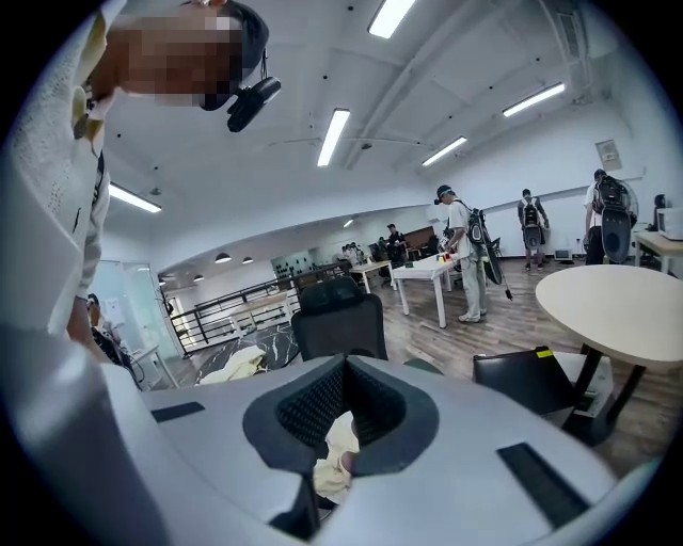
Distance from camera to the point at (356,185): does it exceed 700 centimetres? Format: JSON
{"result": false}
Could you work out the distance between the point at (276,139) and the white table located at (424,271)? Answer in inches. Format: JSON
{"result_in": 148.7}
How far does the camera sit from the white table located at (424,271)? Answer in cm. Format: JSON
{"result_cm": 195.1}
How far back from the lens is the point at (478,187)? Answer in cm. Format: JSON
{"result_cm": 356.6}
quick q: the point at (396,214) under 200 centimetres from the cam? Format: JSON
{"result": false}
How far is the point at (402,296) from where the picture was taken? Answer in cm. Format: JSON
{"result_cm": 268.3}
